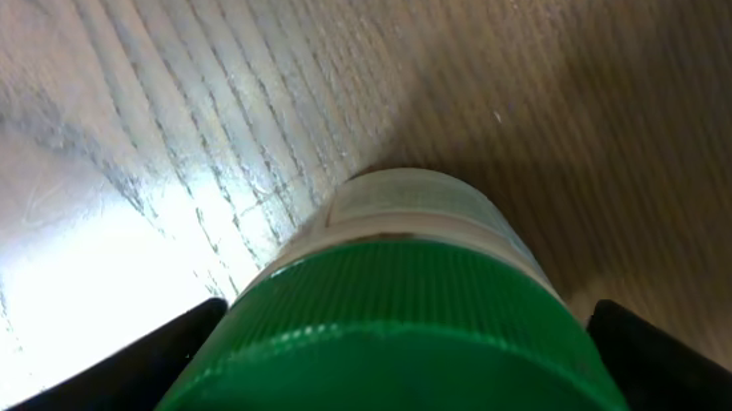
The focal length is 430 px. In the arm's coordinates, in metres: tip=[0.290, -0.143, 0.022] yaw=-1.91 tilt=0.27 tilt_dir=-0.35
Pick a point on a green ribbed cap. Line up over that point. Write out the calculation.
Green ribbed cap: pixel (402, 333)
Going straight down, the gripper lands at: (401, 263)
Error right in the picture ≈ 0.000 m
Error up in the picture ≈ 0.020 m (measured parallel to the ground, though from here the point appears below the landing spot)
Picture right, in the arm's axes = (cos(yaw), sin(yaw)) = (cos(-1.91), sin(-1.91)) = (-0.333, -0.943)
Picture up, in the arm's axes = (-sin(yaw), cos(yaw)) = (0.943, -0.333)
Move = error right × picture right + error up × picture up = 0.000 × (-0.333, -0.943) + 0.020 × (0.943, -0.333) = (0.019, -0.007) m
Target = tip + move = (0.290, -0.143) + (0.019, -0.007) = (0.309, -0.150) m
Length of the move = √(0.019² + (-0.007)²) = 0.02025 m
Lined up before the move (within 0.02 m)? 0.02025 ≥ 0.02, so no
